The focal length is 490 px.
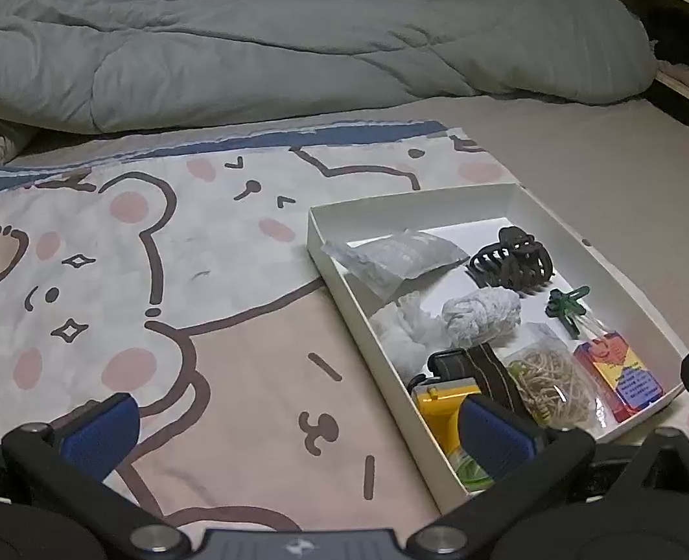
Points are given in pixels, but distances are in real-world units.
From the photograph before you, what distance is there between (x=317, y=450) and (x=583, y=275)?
1.116 feet

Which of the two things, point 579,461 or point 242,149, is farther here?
point 242,149

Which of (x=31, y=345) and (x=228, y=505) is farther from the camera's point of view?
(x=31, y=345)

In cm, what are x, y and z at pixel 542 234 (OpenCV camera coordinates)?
(23.1, -5.2, 53.0)

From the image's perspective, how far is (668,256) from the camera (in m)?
0.586

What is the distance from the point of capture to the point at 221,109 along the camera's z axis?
710 mm

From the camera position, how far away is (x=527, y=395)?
0.350 metres

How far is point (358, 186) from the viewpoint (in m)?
0.594

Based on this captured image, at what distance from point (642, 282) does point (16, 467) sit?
645 mm

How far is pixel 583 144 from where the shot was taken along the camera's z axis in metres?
0.839

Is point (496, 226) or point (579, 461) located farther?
point (496, 226)

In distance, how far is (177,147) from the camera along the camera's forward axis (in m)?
0.623

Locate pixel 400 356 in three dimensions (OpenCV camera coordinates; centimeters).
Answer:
(4.3, 5.8, 36.5)

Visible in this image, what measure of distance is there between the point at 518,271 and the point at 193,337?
0.313 m

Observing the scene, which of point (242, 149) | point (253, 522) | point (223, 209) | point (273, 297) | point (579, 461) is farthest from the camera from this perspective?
point (242, 149)

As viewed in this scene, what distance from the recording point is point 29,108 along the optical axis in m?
0.568

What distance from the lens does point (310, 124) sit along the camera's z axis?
2.458ft

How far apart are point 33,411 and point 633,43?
144.9 centimetres

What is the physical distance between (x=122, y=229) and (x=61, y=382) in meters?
0.204

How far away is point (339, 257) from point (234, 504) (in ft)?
0.727

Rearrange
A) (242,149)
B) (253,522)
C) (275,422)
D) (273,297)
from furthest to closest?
1. (242,149)
2. (273,297)
3. (275,422)
4. (253,522)

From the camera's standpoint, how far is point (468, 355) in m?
0.356

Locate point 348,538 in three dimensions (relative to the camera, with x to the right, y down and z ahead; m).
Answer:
(0.001, 0.036, 0.061)
